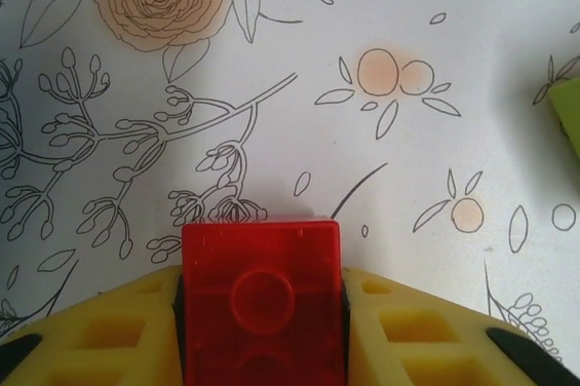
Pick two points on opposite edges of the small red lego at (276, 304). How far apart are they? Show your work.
True size ≈ 3.2 cm
Endpoints: (184, 306), (342, 304)
Size in pixels = √((342 − 184)² + (306 − 304)²) = 158 px
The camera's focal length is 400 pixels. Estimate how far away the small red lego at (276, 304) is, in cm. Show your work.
Distance = focal length × true size ÷ size in pixels = 400 × 3.2 ÷ 158 = 8.1 cm
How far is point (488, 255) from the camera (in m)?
0.10
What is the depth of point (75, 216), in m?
0.11
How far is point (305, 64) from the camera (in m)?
0.11
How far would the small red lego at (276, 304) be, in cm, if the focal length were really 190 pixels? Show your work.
Distance = focal length × true size ÷ size in pixels = 190 × 3.2 ÷ 158 = 3.8 cm
